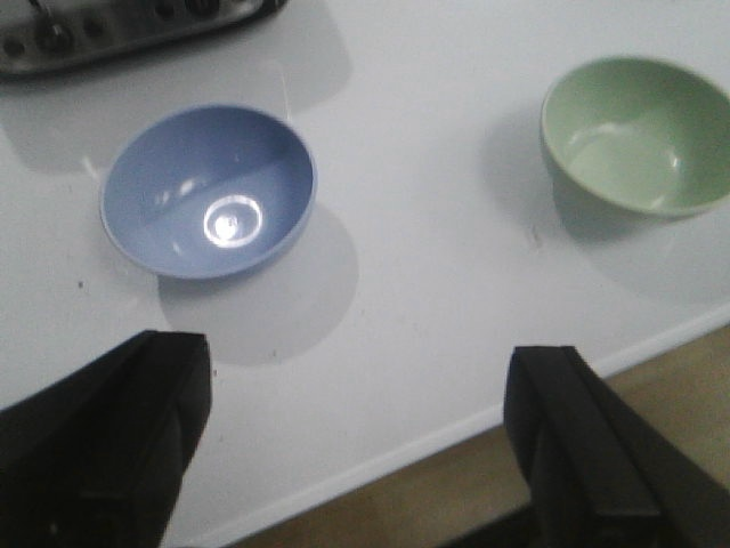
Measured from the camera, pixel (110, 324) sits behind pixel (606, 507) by 299mm.
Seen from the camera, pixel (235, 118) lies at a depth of 387mm.
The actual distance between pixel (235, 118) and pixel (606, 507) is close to 360mm.
